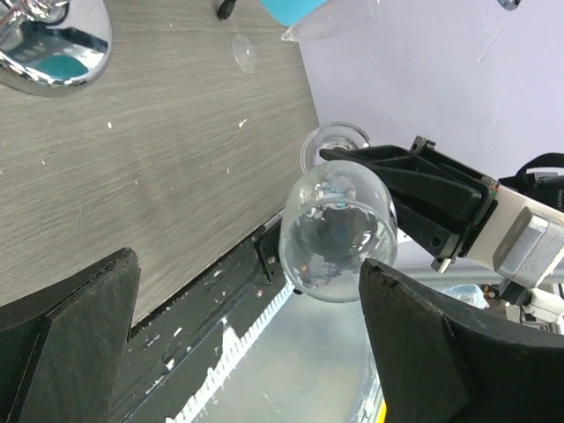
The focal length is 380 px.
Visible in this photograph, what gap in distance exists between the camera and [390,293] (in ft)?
0.378

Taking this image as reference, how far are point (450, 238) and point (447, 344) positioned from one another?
21.9 centimetres

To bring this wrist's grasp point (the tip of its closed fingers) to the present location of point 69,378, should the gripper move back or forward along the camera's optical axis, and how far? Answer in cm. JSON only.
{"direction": "back", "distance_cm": 6.1}

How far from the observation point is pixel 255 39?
62.6cm

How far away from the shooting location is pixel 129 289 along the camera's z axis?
0.130 m

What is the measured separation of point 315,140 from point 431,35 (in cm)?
47.8

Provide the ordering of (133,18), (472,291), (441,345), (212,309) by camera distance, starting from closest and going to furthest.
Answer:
(441,345), (133,18), (212,309), (472,291)

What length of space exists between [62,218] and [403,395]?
308 mm

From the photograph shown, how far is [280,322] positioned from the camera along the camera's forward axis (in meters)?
0.592

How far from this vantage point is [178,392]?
1.309 ft

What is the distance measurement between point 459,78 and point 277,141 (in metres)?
0.362

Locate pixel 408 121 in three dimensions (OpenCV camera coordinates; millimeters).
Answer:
(252, -181, 781)

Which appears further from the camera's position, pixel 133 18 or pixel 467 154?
pixel 467 154

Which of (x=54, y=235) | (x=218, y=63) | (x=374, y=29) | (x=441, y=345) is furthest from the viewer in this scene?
(x=374, y=29)

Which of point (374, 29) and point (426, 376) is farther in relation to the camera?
point (374, 29)

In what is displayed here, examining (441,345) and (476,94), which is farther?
(476,94)

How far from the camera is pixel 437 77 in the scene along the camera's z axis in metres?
0.731

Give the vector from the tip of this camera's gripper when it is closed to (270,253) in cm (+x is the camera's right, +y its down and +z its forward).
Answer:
(-0.6, 4.5, 43.0)

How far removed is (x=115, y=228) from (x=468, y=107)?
26.08 inches

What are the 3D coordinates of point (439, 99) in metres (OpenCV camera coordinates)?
(0.298, -0.214, 0.743)

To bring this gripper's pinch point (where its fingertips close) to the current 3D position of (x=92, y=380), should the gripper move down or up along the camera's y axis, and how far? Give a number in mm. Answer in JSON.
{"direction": "down", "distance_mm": 27}

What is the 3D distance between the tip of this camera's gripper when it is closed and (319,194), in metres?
0.046

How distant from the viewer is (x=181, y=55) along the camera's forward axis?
1.541ft

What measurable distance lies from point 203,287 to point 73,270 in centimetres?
16.7

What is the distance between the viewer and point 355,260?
17.3 centimetres

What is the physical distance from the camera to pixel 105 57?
13.81 inches

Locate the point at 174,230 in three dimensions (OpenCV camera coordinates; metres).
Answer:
(-0.122, 0.022, 0.427)
